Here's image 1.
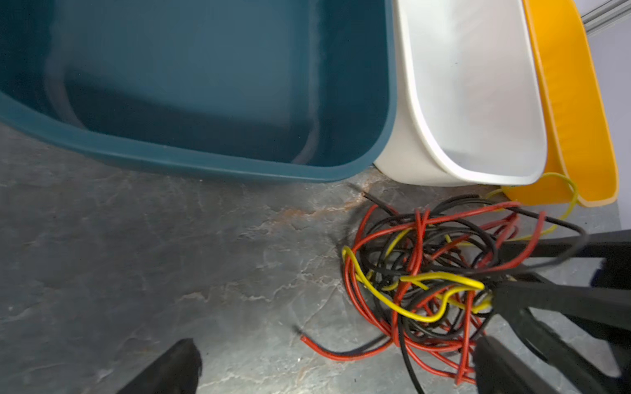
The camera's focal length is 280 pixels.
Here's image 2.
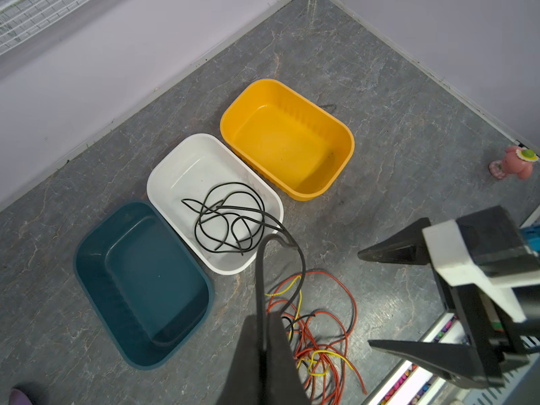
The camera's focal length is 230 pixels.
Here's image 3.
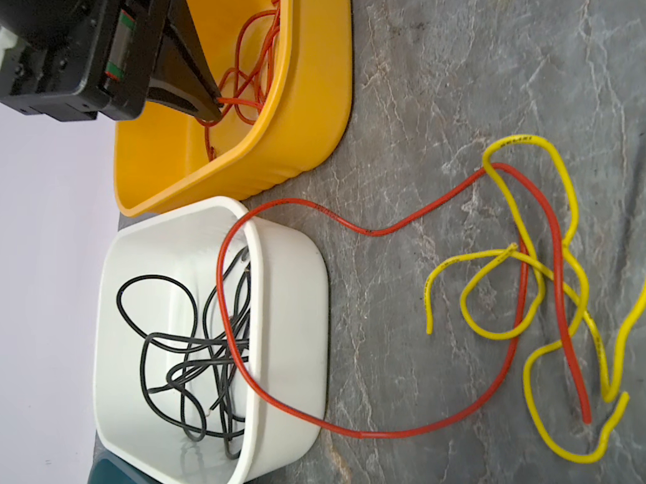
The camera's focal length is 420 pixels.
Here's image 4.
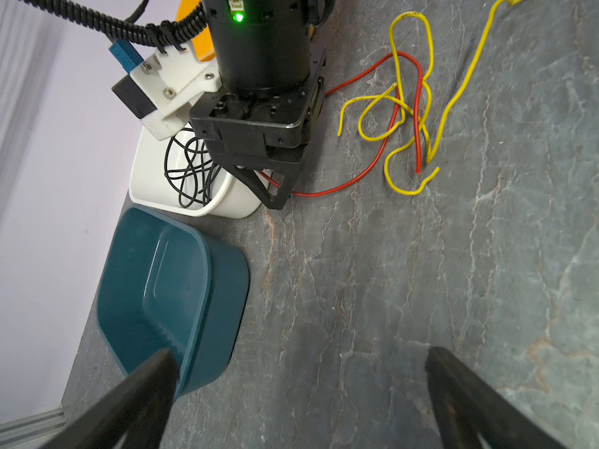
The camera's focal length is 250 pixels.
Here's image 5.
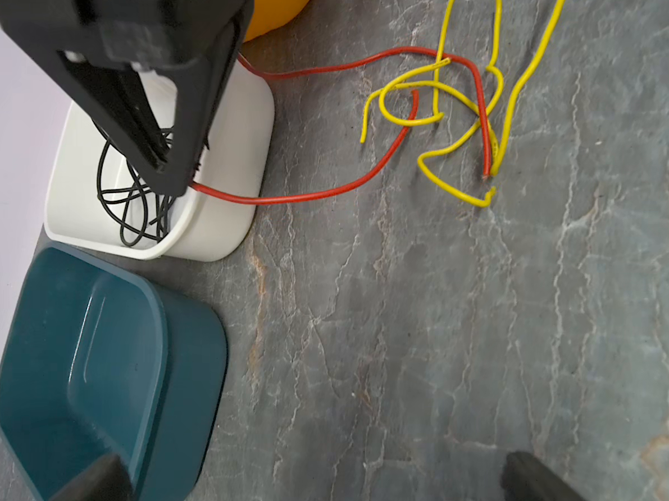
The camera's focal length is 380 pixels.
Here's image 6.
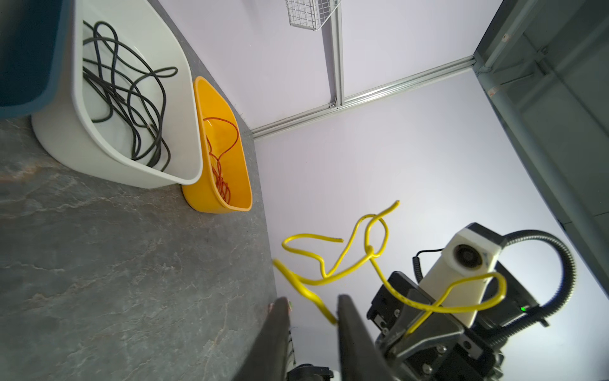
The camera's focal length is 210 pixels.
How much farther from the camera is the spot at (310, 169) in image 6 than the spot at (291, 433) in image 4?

64.5 cm

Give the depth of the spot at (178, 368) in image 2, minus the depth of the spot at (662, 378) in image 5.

24.0 cm

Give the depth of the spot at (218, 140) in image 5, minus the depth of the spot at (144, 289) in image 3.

-18.1 cm

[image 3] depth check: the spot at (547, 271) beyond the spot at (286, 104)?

nope

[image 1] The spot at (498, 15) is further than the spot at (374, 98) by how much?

roughly 10.5 cm

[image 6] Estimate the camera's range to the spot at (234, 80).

roughly 70.8 cm

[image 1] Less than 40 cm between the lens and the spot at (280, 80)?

yep

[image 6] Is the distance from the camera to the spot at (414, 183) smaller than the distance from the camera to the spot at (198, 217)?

nope

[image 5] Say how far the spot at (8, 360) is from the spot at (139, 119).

roughly 32.9 cm

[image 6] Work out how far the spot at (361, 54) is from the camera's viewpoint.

roughly 73.9 cm

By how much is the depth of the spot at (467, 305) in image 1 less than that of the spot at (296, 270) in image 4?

7.9 cm

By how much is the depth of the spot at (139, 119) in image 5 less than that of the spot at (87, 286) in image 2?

21.9 cm

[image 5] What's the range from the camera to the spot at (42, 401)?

roughly 34.2 cm

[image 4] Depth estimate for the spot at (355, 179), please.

roughly 22.1 cm

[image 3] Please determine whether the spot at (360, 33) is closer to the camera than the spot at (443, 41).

nope

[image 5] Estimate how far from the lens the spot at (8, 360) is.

roughly 33.2 cm

